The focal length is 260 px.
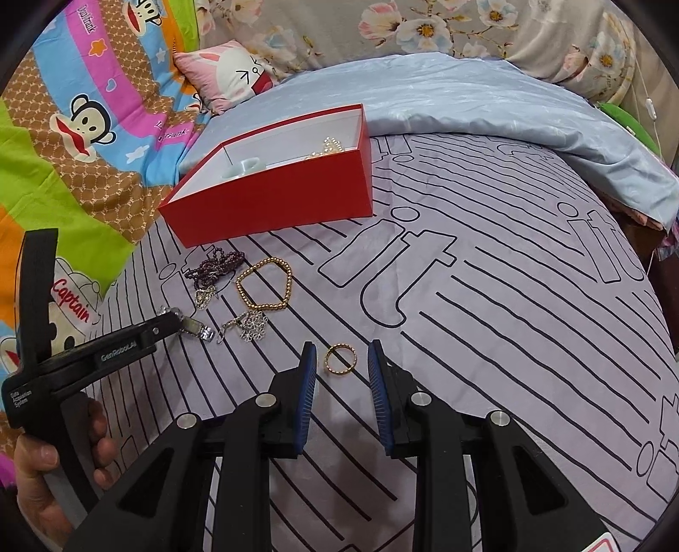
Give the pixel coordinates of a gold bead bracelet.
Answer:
(265, 285)

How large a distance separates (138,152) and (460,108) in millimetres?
673

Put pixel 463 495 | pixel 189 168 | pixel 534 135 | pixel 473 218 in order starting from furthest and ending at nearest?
pixel 189 168 → pixel 534 135 → pixel 473 218 → pixel 463 495

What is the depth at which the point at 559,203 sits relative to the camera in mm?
191

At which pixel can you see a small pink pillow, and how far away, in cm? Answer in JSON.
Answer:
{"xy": [229, 81], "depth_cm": 68.3}

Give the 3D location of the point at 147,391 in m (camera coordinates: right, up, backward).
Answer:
(-0.169, -0.092, -0.170)

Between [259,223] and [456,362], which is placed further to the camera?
[259,223]

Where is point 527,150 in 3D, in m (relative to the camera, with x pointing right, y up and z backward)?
(0.265, 0.191, -0.266)

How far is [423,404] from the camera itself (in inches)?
2.92

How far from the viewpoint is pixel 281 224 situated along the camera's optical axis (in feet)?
0.808

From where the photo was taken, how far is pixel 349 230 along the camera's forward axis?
0.224 m

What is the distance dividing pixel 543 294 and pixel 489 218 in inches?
3.36

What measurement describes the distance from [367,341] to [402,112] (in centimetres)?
33.8

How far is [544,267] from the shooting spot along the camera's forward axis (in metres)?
0.156

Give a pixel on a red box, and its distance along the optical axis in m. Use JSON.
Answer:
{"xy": [272, 204], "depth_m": 0.226}

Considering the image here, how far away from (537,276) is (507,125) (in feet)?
0.927

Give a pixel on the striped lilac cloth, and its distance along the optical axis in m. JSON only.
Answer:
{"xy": [488, 340], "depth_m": 0.141}

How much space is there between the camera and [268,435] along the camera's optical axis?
6.7cm

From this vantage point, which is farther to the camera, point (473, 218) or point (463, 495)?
point (473, 218)

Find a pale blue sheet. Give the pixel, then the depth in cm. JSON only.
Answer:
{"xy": [467, 94], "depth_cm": 37.6}

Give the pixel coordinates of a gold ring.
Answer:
(340, 358)

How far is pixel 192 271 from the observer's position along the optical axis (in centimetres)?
22.8

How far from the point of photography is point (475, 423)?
2.71 inches
